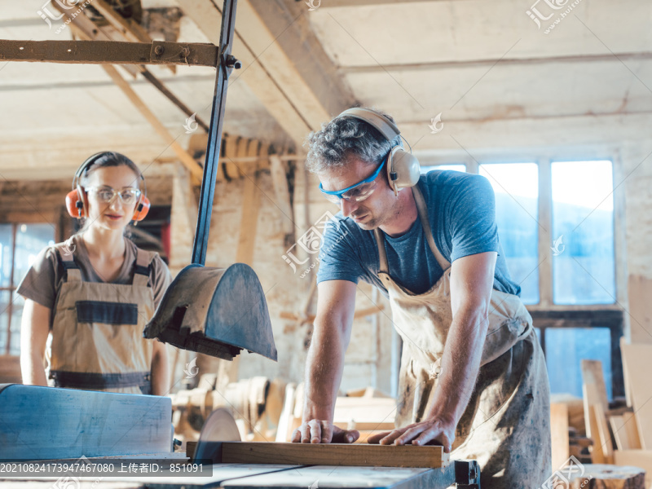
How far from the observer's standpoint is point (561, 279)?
22.0 feet

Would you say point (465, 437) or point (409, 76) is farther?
point (409, 76)

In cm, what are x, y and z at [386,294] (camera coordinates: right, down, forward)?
(22, 18, 242)

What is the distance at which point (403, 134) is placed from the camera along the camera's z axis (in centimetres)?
691

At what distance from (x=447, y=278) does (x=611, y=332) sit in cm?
509

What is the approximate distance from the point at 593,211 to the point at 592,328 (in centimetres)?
119

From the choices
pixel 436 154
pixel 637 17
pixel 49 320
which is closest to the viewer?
pixel 49 320

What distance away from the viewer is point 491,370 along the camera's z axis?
6.87 ft

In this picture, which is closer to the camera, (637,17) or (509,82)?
(637,17)

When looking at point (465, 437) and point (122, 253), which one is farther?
point (122, 253)

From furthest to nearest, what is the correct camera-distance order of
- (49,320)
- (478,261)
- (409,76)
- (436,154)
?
(436,154) → (409,76) → (49,320) → (478,261)

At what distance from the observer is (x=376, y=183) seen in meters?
2.01

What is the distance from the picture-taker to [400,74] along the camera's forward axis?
5970 mm

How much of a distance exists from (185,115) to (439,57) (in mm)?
2840

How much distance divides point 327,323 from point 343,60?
4.10 metres

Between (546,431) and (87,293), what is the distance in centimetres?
171

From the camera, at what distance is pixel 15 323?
7.79m

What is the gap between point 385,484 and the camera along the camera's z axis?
1.05 meters

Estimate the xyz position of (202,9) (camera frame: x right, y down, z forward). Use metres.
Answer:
(-0.81, -1.55, 4.31)

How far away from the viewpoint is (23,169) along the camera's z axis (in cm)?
775

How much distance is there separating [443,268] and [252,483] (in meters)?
1.20

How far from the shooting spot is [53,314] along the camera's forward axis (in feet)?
8.28

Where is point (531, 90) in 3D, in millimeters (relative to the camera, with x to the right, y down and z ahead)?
(1967, -1469, 6317)
